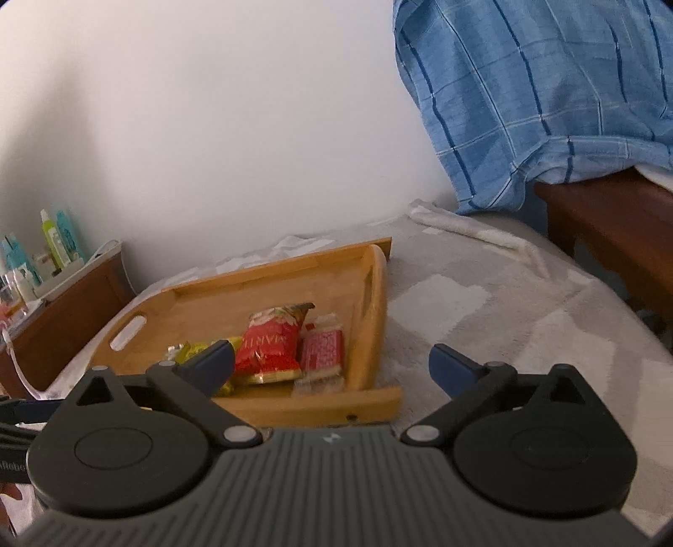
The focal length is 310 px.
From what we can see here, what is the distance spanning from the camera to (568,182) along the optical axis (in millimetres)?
369

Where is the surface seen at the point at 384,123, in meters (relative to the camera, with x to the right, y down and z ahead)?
(0.098, -0.277, 0.553)

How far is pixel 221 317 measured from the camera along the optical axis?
35.9 centimetres

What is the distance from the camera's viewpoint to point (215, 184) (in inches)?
25.44

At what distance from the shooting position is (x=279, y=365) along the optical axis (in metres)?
0.217

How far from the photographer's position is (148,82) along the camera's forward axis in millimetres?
543

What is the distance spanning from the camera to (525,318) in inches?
8.49

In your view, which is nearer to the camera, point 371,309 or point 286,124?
point 371,309

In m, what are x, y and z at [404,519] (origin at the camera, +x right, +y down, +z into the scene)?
(0.011, 0.038, 0.035)

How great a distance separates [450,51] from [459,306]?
1.337ft

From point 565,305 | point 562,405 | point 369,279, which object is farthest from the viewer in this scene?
point 369,279

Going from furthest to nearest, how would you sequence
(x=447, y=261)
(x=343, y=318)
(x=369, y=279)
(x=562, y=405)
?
1. (x=447, y=261)
2. (x=369, y=279)
3. (x=343, y=318)
4. (x=562, y=405)

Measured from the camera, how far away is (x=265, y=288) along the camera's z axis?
1.302ft

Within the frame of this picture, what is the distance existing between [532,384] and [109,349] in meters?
0.432

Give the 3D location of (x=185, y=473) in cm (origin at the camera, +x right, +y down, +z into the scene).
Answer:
(-2.6, 3.6, 4.1)

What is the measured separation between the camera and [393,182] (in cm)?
60.5

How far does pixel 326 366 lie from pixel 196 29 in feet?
2.331

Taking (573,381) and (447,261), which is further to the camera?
(447,261)

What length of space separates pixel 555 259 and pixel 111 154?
3.076ft

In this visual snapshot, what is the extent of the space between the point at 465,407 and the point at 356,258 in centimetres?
33.5

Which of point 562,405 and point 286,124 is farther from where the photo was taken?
point 286,124

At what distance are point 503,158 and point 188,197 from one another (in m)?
0.665

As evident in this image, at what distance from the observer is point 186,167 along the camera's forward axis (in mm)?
632
